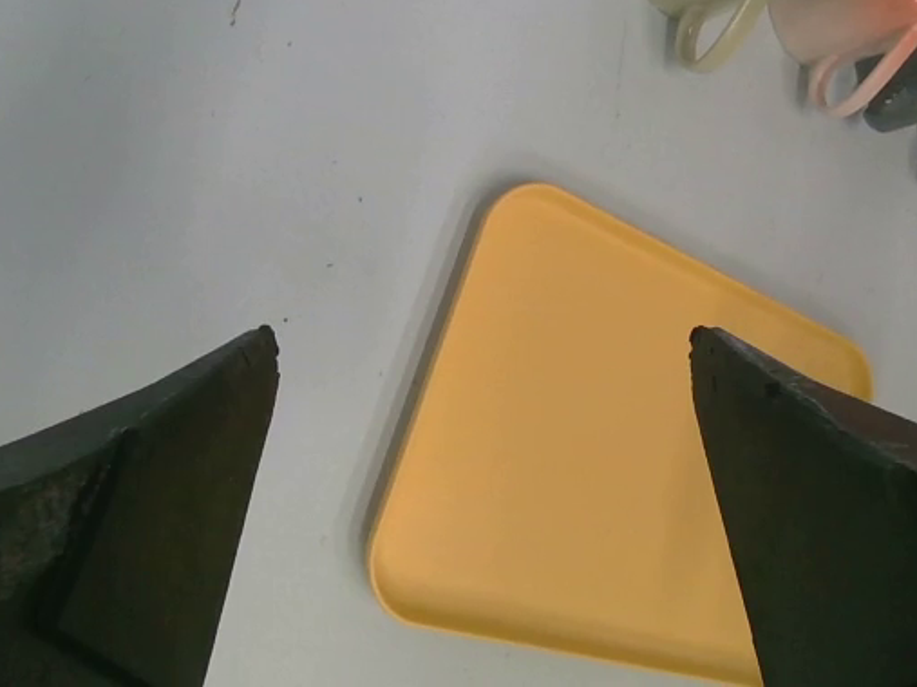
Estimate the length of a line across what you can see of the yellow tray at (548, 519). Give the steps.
Actual size ≈ 22.3 cm
Edges: (546, 646), (694, 261)
Apparent size = sqrt((694 - 546)^2 + (646 - 261)^2) = 412 px
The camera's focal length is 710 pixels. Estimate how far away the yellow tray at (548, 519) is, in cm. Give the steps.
Depth = focal length * actual size / apparent size = 710 * 22.3 / 412 = 38.4 cm
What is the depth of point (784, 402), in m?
0.10
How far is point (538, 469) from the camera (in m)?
0.36
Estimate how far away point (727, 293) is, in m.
0.43
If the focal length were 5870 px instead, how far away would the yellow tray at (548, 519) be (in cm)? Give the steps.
Depth = focal length * actual size / apparent size = 5870 * 22.3 / 412 = 317.7 cm
